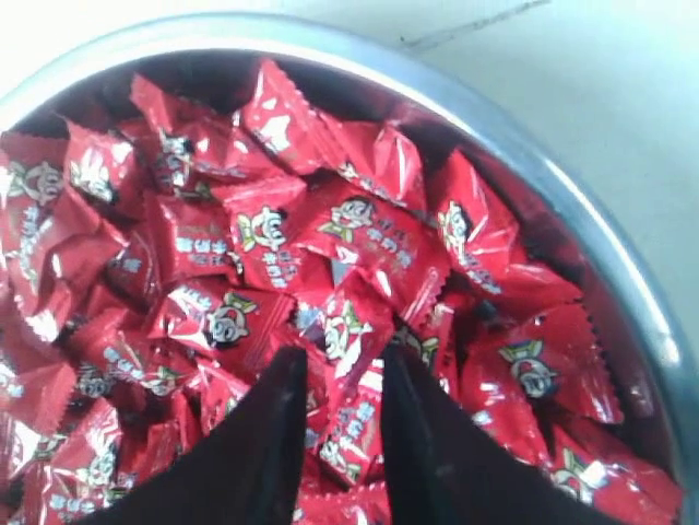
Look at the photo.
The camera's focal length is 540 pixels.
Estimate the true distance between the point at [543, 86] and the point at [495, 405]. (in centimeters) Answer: 8
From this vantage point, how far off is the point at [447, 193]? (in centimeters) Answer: 14
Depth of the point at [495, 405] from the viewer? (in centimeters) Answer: 13
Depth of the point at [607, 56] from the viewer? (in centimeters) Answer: 14
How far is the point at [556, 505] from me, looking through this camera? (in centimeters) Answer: 6
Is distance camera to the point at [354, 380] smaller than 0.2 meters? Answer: Yes.
